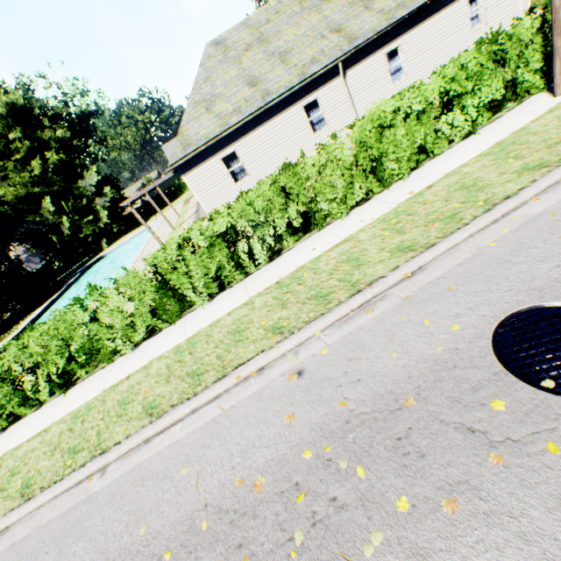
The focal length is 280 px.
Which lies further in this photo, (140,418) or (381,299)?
(140,418)

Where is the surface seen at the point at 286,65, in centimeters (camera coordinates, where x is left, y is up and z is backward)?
(-29, 1106, -1441)

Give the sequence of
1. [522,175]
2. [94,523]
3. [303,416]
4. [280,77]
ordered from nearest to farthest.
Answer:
[303,416] < [94,523] < [522,175] < [280,77]

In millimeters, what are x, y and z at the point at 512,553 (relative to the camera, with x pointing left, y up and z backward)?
(-1584, -1865, -1916)

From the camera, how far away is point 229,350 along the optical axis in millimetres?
5227

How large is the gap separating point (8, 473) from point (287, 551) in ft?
21.6

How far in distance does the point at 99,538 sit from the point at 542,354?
5617 mm

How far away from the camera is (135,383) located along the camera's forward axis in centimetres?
598

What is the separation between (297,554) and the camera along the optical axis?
249 cm

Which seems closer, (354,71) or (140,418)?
(140,418)

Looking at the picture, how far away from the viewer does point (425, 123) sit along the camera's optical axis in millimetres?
6844

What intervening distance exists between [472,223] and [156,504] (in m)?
6.17

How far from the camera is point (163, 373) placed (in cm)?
573

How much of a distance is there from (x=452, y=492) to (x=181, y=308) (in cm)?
662

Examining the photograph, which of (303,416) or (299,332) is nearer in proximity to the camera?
(303,416)

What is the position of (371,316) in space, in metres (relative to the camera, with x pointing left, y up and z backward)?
(-1.39, -0.54, -4.29)

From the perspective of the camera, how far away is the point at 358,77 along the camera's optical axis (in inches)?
574

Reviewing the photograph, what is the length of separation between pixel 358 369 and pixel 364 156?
17.7 ft

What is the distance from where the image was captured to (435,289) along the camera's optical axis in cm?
406

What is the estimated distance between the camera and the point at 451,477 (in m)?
2.38

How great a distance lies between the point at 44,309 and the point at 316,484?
27.4 metres

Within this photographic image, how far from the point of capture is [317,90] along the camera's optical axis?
14352 millimetres

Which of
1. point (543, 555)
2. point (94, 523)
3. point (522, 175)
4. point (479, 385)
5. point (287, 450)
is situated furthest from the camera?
point (522, 175)
